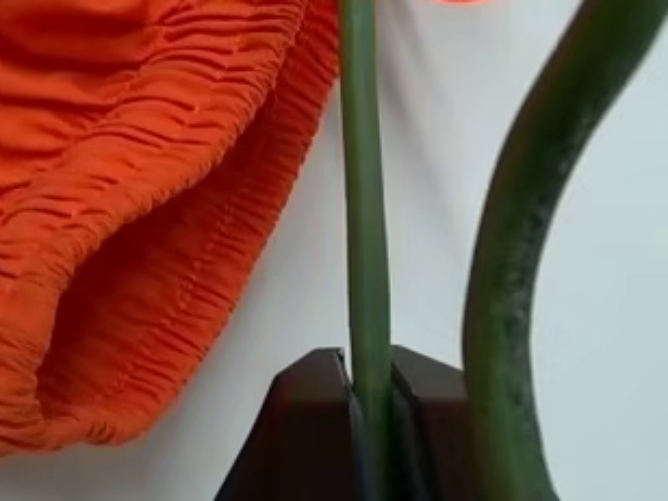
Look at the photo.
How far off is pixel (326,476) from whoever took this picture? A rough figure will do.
7 cm
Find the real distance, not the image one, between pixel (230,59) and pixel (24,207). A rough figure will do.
4 cm
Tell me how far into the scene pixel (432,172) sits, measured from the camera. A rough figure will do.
17 cm
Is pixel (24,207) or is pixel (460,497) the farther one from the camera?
pixel (24,207)
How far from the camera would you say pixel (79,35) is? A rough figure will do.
12 cm
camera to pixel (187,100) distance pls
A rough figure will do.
12 cm
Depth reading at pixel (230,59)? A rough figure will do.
12 cm
